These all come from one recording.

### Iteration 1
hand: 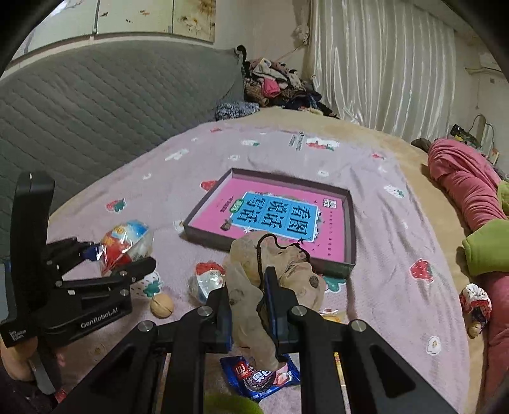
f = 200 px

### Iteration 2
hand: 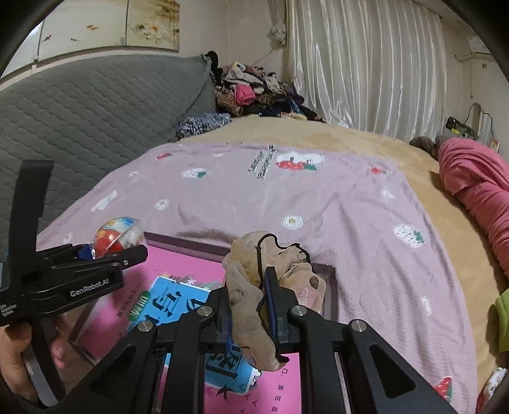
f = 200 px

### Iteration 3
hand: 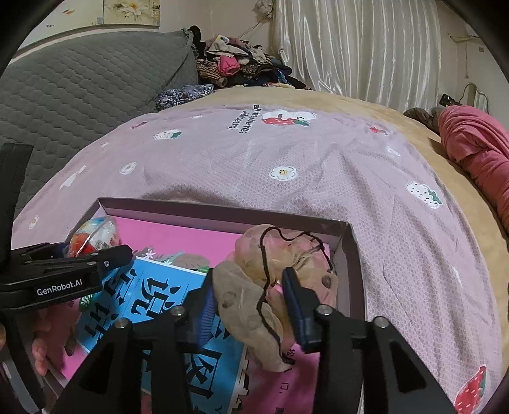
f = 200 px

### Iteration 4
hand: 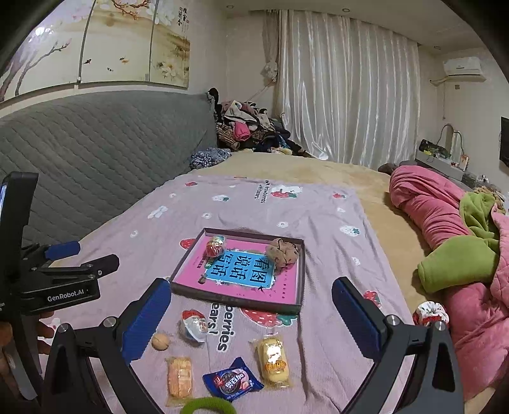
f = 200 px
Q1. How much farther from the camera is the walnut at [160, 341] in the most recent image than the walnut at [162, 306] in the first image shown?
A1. 6.0 centimeters

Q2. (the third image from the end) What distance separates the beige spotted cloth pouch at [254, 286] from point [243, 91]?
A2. 162.8 centimeters

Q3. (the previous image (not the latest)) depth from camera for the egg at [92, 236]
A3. 13.5 centimeters

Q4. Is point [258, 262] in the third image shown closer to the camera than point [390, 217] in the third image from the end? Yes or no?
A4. Yes

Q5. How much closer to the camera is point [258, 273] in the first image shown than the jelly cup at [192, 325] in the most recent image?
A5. 18.5 centimeters

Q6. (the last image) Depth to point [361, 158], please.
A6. 236.4 centimeters

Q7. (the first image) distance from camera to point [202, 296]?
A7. 22.7 centimeters

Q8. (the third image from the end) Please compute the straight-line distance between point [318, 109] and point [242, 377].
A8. 230.4 centimeters

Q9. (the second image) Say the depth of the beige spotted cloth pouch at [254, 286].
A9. 10.2 centimeters

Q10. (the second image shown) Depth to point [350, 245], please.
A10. 28.0 centimeters

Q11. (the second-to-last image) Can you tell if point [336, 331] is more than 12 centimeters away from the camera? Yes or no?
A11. No

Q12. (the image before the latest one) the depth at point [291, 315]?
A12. 8.4 centimeters

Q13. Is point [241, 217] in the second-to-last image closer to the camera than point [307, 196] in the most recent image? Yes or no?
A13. Yes

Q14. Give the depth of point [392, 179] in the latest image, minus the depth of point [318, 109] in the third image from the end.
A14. -102.1 centimeters

